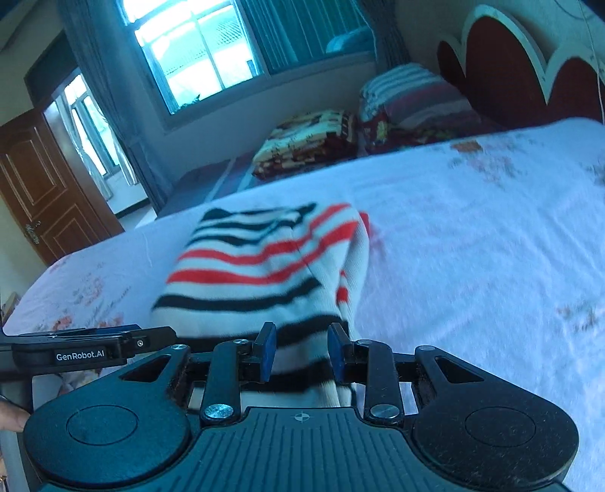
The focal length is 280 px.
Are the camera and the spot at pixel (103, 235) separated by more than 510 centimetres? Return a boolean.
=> False
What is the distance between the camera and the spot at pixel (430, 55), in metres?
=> Roughly 1.35 metres from the viewpoint.
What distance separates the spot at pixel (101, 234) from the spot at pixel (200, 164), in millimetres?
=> ~1346 millimetres
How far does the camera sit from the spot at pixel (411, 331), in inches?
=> Somewhere near 9 inches.
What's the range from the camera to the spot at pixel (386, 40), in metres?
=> 1.32 metres, roughly.
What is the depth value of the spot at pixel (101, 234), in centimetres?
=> About 229 centimetres.
